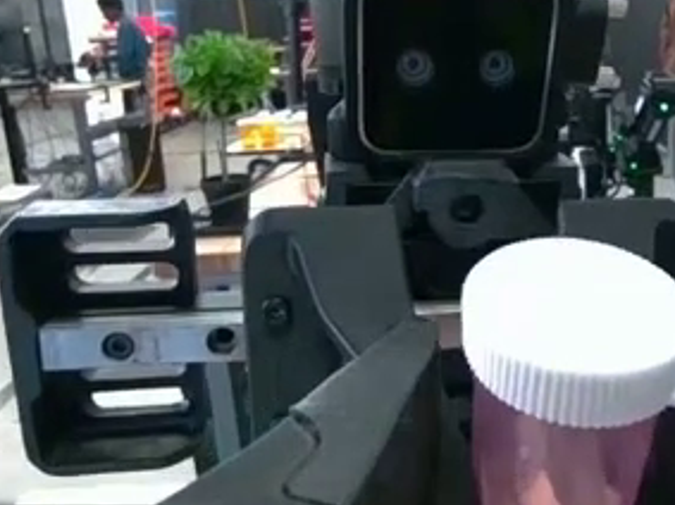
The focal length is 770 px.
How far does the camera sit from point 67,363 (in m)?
0.19

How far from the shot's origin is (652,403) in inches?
3.01

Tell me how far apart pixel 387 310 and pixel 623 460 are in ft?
0.21

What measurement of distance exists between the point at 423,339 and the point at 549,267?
2.0cm

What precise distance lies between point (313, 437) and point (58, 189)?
5.83 m

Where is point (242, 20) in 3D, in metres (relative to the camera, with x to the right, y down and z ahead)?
(-0.576, -1.461, 4.981)

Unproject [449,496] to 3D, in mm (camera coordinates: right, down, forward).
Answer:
(14, 31, 98)

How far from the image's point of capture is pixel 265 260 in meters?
0.15

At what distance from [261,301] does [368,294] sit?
0.069ft

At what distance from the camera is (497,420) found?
83mm

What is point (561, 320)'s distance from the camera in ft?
0.26

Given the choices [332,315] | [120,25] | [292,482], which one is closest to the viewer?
[292,482]

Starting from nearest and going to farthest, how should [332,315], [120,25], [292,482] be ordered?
[292,482] → [332,315] → [120,25]

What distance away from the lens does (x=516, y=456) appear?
0.08 m

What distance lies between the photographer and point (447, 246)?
0.554 ft

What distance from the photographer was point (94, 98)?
557.1 centimetres

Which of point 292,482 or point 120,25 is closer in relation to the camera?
point 292,482

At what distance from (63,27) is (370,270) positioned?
586.8 cm

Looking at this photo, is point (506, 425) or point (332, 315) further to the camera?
point (332, 315)

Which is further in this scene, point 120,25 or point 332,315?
point 120,25

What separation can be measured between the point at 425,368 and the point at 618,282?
0.078 ft

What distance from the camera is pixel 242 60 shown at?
1.74 m

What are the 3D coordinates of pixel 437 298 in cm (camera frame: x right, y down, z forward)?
(2.2, 1.0, 16.3)
